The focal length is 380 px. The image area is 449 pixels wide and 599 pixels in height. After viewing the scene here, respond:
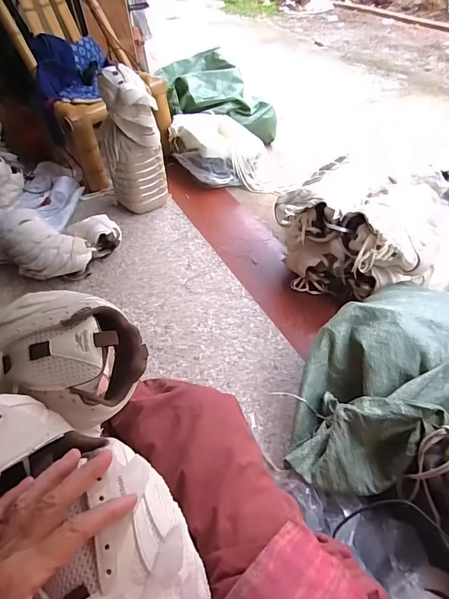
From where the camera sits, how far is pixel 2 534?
0.272m

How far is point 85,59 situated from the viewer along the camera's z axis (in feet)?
5.028

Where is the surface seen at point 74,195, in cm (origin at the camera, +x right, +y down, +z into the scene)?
(-58.2, -40.2, 149.0)

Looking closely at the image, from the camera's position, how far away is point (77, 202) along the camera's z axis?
149.9cm

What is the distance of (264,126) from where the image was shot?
1.812 meters

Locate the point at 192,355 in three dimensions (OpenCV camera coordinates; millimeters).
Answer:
(-85, 148, 1015)

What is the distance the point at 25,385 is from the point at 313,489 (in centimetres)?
49.3

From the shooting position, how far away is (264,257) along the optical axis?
126.1 centimetres

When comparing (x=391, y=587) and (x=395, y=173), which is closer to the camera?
(x=391, y=587)

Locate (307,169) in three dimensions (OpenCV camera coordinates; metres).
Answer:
(0.371, -0.578, 1.712)

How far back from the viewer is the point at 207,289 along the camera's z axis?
1.175 meters

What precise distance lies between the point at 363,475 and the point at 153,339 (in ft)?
1.993

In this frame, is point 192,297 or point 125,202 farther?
point 125,202

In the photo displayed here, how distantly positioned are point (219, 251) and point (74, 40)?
1.073m

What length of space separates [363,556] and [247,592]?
1.242ft

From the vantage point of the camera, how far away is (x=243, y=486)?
438 mm

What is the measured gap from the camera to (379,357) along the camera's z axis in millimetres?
772

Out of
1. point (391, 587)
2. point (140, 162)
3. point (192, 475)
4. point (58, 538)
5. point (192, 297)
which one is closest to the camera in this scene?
point (58, 538)

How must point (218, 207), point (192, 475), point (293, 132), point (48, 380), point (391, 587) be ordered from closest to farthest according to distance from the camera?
point (48, 380) < point (192, 475) < point (391, 587) < point (218, 207) < point (293, 132)

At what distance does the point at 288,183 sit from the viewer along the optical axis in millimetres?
1627

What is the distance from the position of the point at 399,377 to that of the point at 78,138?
1311 mm

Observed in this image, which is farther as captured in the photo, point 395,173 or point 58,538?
point 395,173

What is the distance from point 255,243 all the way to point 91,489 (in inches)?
43.30
